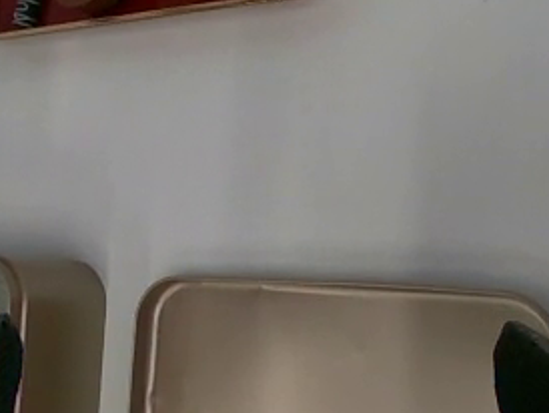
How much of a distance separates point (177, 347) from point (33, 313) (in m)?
0.066

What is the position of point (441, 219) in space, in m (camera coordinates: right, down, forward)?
(0.065, 0.005, 0.305)

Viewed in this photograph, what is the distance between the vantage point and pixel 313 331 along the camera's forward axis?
325mm

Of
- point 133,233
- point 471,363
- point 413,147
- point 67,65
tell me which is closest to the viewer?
point 471,363

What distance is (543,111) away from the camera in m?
0.291

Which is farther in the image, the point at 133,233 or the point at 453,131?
the point at 133,233

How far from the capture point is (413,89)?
1.037 feet

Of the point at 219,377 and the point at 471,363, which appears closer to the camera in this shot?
the point at 471,363

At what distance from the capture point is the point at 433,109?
0.312m

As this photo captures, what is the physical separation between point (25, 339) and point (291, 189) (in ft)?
0.430

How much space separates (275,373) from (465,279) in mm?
91

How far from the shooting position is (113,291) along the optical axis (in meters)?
0.379

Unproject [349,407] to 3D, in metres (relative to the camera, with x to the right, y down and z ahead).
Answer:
(0.030, 0.082, 0.314)

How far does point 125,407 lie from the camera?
1.205ft

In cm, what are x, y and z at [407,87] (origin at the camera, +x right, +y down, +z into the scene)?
(5.3, -4.8, 31.8)

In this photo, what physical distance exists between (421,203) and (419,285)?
32 millimetres

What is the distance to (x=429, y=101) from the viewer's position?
0.312m

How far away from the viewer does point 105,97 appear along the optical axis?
0.394 meters

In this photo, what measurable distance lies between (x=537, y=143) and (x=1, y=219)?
0.278 meters

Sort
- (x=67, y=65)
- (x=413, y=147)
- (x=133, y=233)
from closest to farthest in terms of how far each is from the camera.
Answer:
(x=413, y=147) < (x=133, y=233) < (x=67, y=65)

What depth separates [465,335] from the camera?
0.967 feet

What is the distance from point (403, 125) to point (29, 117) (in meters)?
0.209
